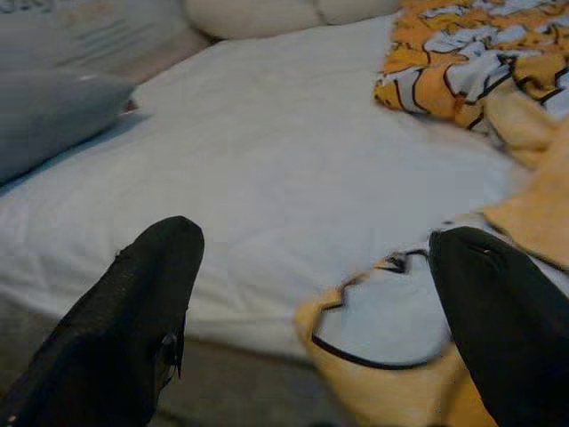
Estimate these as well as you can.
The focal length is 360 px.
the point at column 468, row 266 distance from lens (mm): 82
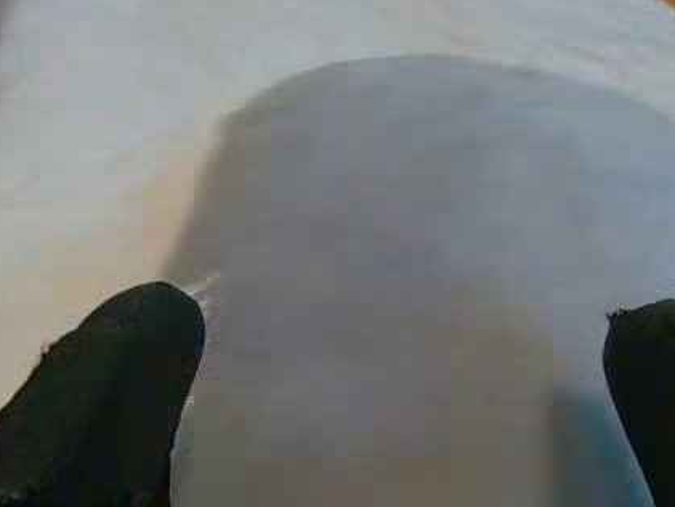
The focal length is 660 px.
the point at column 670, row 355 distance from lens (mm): 83
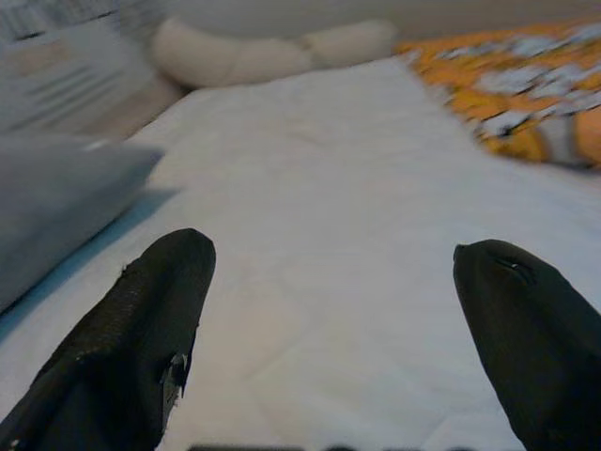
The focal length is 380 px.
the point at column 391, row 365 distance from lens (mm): 304
